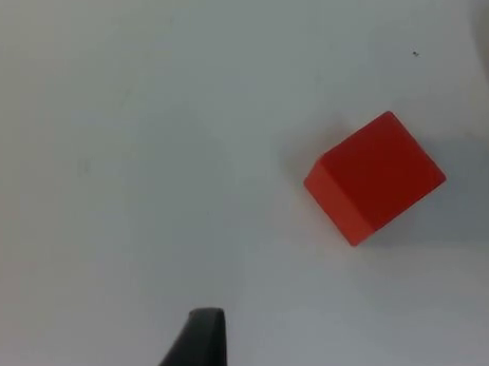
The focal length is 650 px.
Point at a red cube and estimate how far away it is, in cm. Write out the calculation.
Pixel: (379, 171)
Endpoints: (324, 211), (416, 144)
Apparent size = sqrt((416 - 324)**2 + (211 - 144)**2) = 114 px
Physical size ~ 6.3 cm
Depth = focal length * physical size / apparent size = 650 * 6.3 / 114 = 35.9 cm
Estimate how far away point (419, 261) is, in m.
0.371
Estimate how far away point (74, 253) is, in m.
0.357
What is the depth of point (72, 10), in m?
0.403
